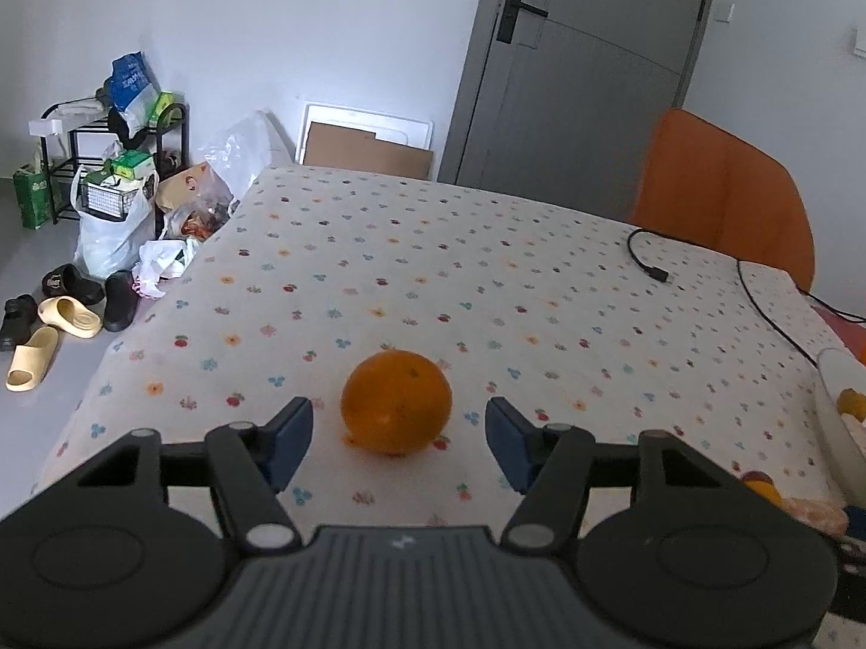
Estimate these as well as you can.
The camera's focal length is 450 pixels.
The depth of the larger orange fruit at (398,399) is 155 mm.
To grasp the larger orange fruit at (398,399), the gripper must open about 40 mm.
